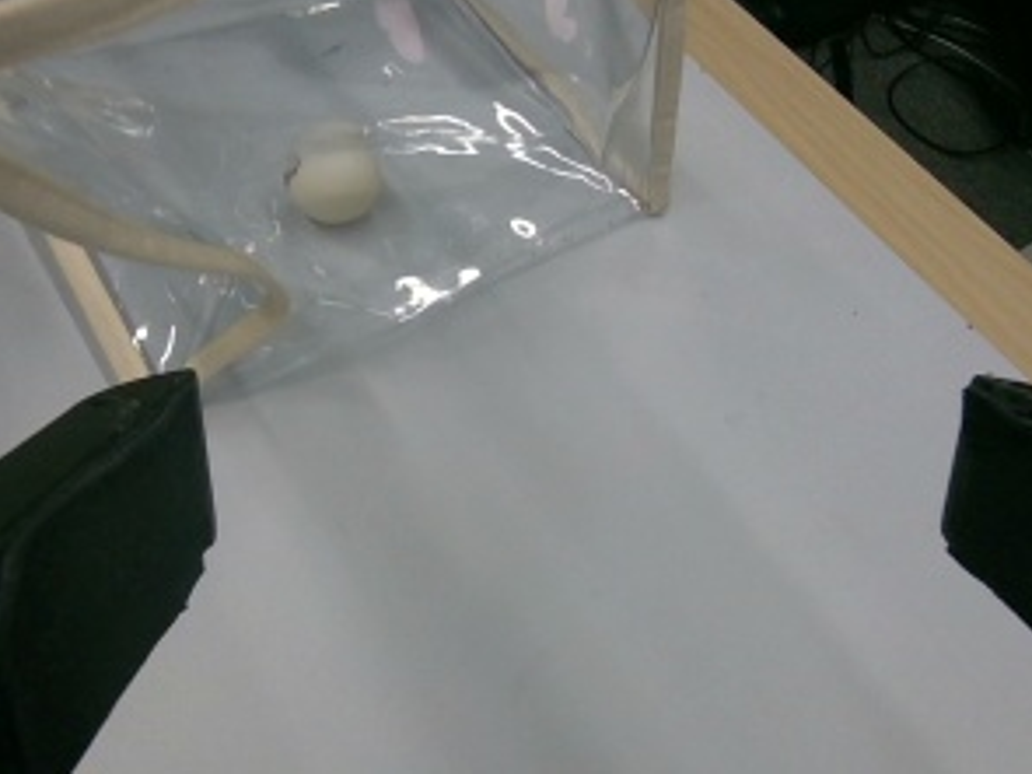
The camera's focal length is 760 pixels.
width of the white ball @ (337, 183): 4 centimetres
the white ball @ (337, 183) depth from viewpoint: 33 centimetres
the bag @ (320, 120) observed depth: 36 centimetres
